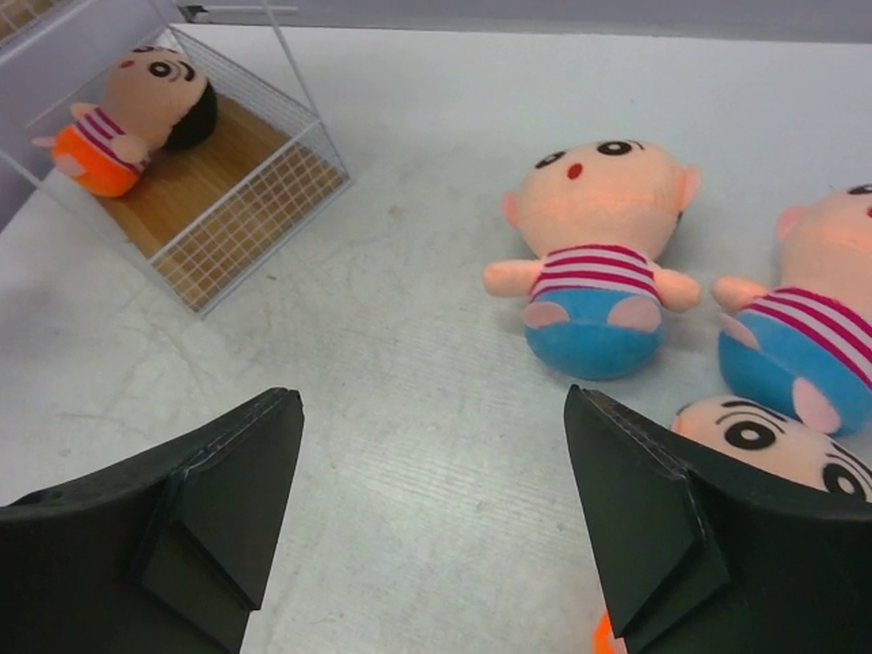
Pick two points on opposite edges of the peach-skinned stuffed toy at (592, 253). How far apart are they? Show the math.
Actual span ≈ 15.9 cm
Edge pixels: (592, 143), (592, 379)
Span in pixels = 379 − 143 = 236 px
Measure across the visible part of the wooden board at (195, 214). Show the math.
Actual span ≈ 18.7 cm
Edge pixels: (147, 257), (286, 136)
Span in pixels = √((286 − 147)² + (257 − 136)²) = 184 px
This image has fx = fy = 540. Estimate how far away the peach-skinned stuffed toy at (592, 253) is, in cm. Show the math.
Distance = focal length × actual span ÷ span in pixels = 540 × 15.9 ÷ 236 = 36.4 cm
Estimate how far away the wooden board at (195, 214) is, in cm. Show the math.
Distance = focal length × actual span ÷ span in pixels = 540 × 18.7 ÷ 184 = 54.9 cm
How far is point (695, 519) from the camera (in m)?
0.077
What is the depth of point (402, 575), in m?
0.348
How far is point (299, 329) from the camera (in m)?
0.460
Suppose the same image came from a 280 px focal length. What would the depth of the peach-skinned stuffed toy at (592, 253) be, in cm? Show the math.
Distance = focal length × actual span ÷ span in pixels = 280 × 15.9 ÷ 236 = 18.9 cm
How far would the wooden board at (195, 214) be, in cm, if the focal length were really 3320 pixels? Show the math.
Distance = focal length × actual span ÷ span in pixels = 3320 × 18.7 ÷ 184 = 337.4 cm
